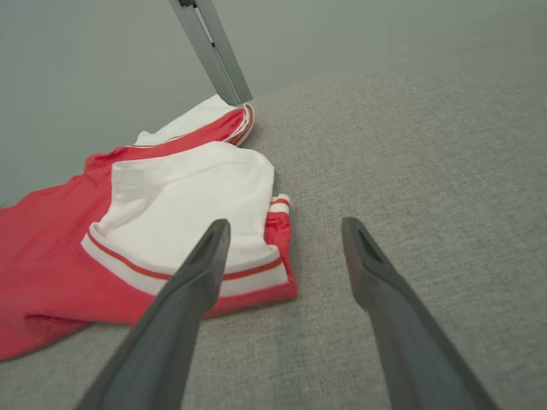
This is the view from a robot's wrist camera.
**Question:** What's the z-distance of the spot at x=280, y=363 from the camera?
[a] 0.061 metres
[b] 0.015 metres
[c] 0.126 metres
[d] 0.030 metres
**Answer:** c

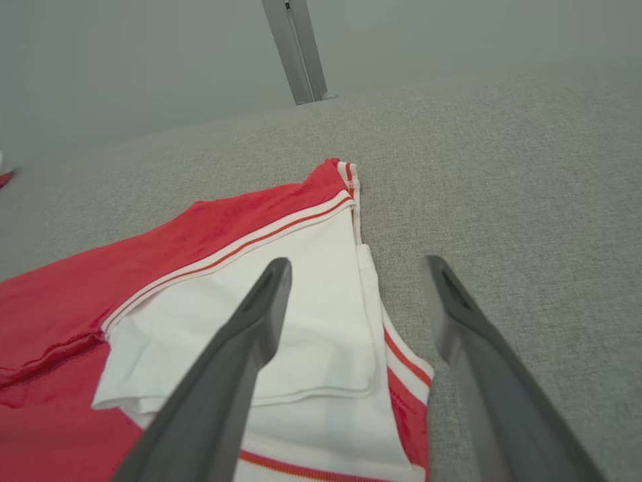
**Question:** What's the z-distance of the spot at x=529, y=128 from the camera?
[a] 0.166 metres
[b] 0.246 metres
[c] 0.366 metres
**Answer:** b

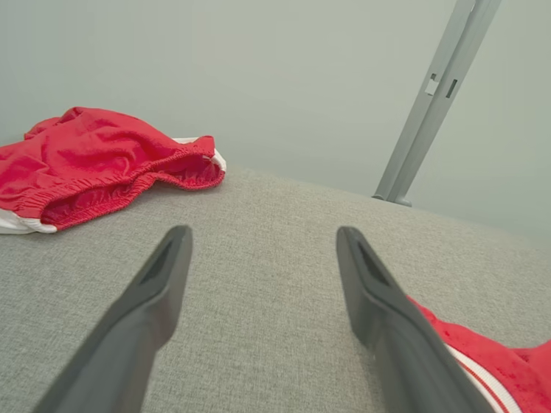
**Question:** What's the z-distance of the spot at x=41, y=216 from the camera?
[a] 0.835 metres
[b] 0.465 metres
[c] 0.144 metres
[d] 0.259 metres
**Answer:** d

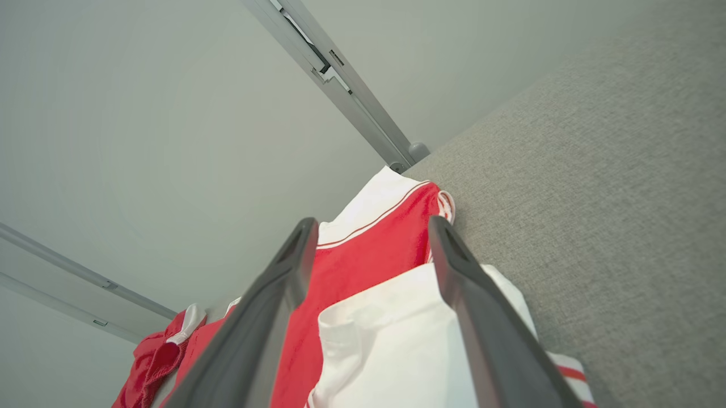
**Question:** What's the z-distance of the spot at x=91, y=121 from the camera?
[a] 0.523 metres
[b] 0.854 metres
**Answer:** a

